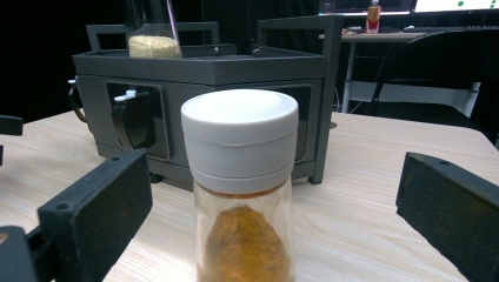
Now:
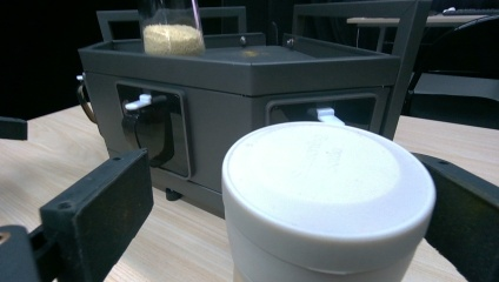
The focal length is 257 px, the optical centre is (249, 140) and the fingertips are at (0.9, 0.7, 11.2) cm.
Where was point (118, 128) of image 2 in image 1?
[107, 119]
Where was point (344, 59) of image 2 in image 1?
[284, 58]
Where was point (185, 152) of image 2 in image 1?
[164, 136]
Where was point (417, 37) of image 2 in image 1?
[336, 43]
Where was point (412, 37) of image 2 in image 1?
[333, 43]
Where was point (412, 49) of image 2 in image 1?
[334, 52]
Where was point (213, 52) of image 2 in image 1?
[189, 57]
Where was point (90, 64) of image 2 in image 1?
[82, 67]
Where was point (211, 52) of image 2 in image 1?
[187, 58]
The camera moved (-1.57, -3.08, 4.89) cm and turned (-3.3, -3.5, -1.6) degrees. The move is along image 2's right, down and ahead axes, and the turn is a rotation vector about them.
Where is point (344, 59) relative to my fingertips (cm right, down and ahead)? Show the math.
In image 1: (284, 58)
Lens distortion: small
With the camera's turn undone = (284, 58) rotated by (3.3, 3.5, 1.6) degrees = (304, 42)
Disparity in x = 304 - 344 = -40 px
Pixels from centre = 304 - 249 = 55 px
Depth = (focal length * move right - pixels from centre * move ahead) / disparity = (257 * (-1.57) - 55 * 4.89) / (-40) = (-403.49 - 268.95) / (-40) = -672.44 / (-40) = 16.8 cm
Right of the camera = (x - centre x) * depth / focal length = (344 - 249) * 16.8 / 257 = 6.2 cm
Down from the camera = (y - centre y) * depth / focal length = (59 - 140) * 16.8 / 257 = -5.3 cm
Offset = (right, down, depth) - fingertips = (6.2, -5.3, 16.8) - (0.9, 0.7, 11.2) = (5.3, -6.0, 5.6) cm
Would closing now pinch that exact spot? no
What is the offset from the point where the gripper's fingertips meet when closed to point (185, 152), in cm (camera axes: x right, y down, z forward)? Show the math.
In image 1: (164, 136)
Lens distortion: small
With the camera's turn undone = (164, 136) rotated by (3.3, 3.5, 1.6) degrees = (181, 119)
Disparity in y = 119 - 152 = -33 px
Pixels from centre = 119 - 140 = -21 px
Depth = (focal length * move down - pixels from centre * move ahead) / disparity = (257 * (-3.08) - (-21) * 4.89) / (-33) = (-791.56 - (-102.69)) / (-33) = -688.87 / (-33) = 20.9 cm
Right of the camera = (x - centre x) * depth / focal length = (185 - 249) * 20.9 / 257 = -5.2 cm
Down from the camera = (y - centre y) * depth / focal length = (152 - 140) * 20.9 / 257 = 1.0 cm
Offset = (right, down, depth) - fingertips = (-5.2, 1.0, 20.9) - (0.9, 0.7, 11.2) = (-6.1, 0.3, 9.7) cm
Would closing now pinch that exact spot? no
